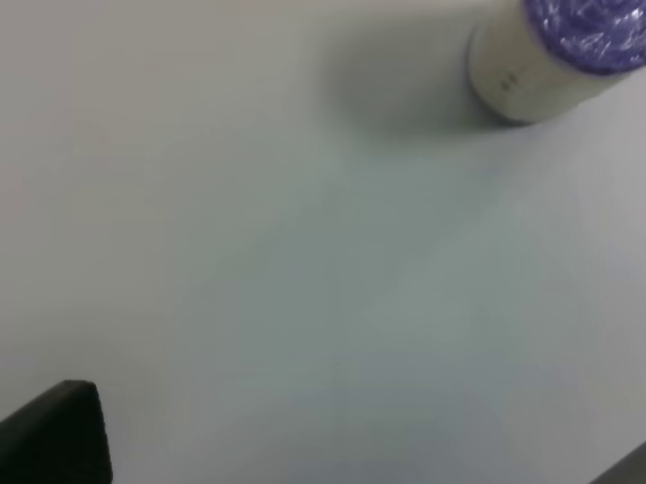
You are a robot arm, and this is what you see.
move to the purple-lidded jar at pixel (575, 45) in tool frame (centimeters; use signs: + is right and down and forward): 7.4, -4.5, 15.9
